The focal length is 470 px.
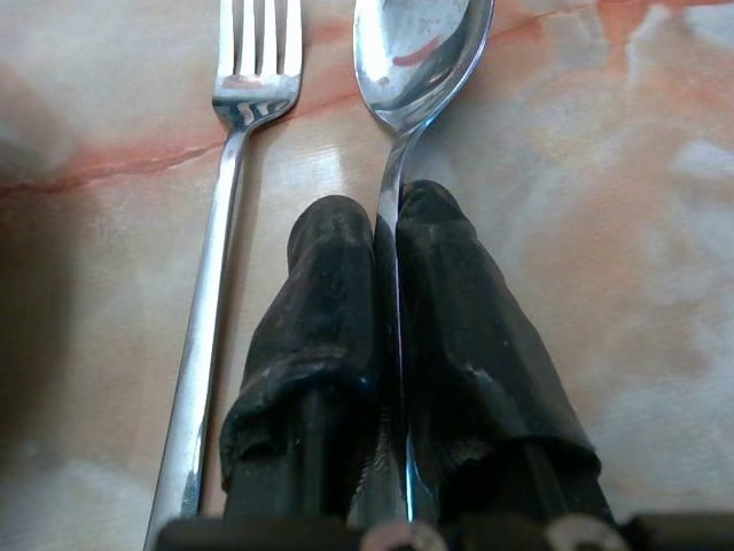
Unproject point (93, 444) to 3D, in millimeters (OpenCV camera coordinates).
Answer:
(-52, 34, 87)

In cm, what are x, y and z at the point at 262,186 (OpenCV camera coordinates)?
(-2.4, -1.9, 10.9)

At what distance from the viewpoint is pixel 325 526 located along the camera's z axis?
0.066 metres

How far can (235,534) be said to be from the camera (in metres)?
0.062

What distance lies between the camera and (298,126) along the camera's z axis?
11.7cm

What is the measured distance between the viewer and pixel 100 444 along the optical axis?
0.087m

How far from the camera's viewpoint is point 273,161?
112 mm

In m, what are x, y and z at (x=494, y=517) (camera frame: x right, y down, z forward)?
(0.021, 0.038, 0.069)

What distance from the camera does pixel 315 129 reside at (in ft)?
0.381

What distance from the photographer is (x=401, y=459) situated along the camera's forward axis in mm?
78

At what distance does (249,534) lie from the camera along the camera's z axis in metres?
0.063

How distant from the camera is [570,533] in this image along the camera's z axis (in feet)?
0.209
